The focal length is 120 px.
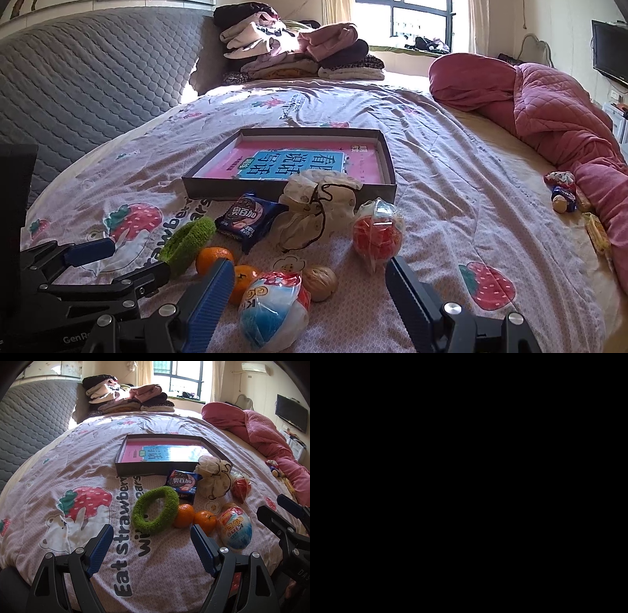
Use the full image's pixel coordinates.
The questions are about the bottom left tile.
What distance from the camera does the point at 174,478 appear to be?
217mm

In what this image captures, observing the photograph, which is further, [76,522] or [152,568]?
[76,522]

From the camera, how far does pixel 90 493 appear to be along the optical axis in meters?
0.210

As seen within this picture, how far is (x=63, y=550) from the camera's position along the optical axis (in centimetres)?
13.3

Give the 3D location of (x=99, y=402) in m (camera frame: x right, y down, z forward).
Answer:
(-0.601, -1.011, 0.940)

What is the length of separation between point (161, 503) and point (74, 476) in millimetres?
233

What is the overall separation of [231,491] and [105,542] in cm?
25.7

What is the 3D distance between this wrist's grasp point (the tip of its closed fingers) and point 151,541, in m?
0.044

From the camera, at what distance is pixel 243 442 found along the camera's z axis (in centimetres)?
59.6

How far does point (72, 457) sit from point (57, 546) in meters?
0.307

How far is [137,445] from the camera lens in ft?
1.278

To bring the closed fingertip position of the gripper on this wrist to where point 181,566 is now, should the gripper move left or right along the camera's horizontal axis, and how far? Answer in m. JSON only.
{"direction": "right", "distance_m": 0.037}

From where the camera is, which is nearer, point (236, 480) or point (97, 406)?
point (236, 480)

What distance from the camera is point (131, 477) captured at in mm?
254

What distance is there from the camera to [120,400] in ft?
3.210

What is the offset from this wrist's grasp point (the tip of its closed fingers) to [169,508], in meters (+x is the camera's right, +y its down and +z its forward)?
(0.022, -0.016, 0.027)

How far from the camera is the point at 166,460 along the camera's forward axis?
31.1 centimetres

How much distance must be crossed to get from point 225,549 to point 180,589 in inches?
3.62

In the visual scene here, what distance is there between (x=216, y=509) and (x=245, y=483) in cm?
8.5

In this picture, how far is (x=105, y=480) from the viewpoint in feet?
0.844

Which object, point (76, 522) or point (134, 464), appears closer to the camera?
point (76, 522)

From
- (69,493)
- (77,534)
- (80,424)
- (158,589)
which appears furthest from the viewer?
(80,424)

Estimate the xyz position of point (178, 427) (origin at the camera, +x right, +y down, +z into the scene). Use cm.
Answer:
(13.8, -36.4, 57.6)

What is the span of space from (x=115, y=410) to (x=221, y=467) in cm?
131.7

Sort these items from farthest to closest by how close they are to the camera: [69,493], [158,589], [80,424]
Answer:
[80,424] → [69,493] → [158,589]

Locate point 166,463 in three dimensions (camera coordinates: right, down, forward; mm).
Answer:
(27, -65, 248)

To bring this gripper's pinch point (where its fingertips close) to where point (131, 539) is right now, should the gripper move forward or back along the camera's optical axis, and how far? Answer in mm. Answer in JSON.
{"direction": "forward", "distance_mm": 32}
